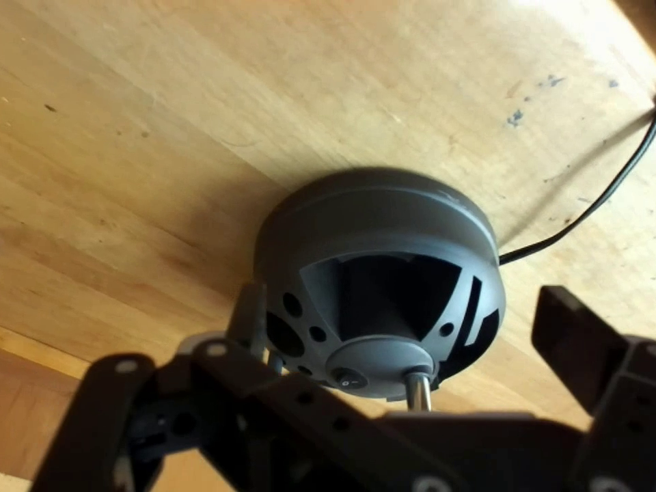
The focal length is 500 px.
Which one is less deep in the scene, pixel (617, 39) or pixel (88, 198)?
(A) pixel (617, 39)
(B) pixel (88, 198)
A
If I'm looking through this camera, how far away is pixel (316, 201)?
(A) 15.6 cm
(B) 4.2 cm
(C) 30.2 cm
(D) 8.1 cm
C
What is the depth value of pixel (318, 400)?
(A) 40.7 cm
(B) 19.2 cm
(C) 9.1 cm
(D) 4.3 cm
C
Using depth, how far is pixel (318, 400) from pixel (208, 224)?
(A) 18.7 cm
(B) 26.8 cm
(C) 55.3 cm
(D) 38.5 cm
B
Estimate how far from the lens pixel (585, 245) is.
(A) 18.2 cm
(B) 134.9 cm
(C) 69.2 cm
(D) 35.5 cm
D
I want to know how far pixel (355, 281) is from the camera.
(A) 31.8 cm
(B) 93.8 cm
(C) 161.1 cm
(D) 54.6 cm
A
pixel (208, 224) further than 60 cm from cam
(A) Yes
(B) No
B
